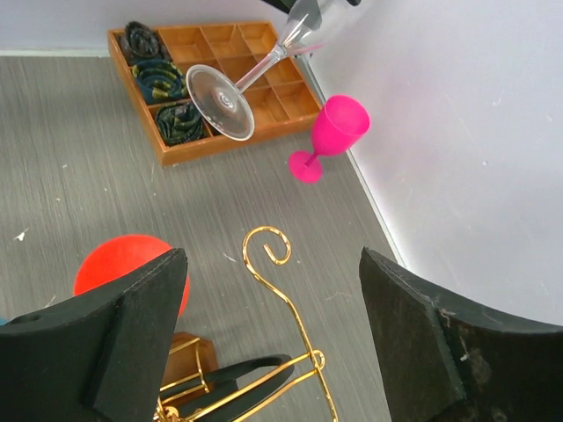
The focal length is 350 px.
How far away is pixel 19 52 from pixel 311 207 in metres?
0.573

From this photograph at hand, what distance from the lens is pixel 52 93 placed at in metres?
0.568

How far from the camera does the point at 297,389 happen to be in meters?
0.523

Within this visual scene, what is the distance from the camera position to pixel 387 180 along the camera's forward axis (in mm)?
707

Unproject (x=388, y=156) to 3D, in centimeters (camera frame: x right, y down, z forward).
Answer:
(22.4, -11.7, 69.3)

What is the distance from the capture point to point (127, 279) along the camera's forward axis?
0.349 ft

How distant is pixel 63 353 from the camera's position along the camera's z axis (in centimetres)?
6.5

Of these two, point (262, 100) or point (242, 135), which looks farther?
point (262, 100)

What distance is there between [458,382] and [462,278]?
24.05 inches

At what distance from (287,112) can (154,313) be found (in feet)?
2.026

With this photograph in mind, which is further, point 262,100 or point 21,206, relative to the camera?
point 262,100

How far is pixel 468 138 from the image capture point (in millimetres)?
546

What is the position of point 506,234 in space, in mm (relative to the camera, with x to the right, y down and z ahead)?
(352, 30, 525)

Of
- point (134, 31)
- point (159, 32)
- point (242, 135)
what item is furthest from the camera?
point (159, 32)

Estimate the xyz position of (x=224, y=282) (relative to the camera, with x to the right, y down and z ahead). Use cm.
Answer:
(-8.2, 10.7, 54.8)

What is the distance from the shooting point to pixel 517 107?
1.567ft

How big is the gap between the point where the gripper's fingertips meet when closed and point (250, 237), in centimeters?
44.1

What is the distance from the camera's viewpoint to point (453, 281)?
0.620 metres

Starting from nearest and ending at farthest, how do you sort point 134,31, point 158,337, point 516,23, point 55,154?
point 158,337
point 516,23
point 55,154
point 134,31

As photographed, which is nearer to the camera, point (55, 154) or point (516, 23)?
point (516, 23)

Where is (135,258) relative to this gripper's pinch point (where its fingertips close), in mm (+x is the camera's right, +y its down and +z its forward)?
(-100, 13, 98)

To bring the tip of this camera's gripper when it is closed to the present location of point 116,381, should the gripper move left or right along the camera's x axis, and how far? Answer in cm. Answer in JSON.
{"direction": "left", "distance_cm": 3.8}

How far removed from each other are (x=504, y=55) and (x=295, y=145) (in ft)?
1.232

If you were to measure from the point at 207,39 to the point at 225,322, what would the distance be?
57.0cm

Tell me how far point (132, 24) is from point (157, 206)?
32.7 cm

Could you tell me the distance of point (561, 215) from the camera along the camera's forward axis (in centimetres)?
45.8

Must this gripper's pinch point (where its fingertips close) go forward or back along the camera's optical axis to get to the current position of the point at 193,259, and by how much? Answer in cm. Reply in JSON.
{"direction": "forward", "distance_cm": 39.4}
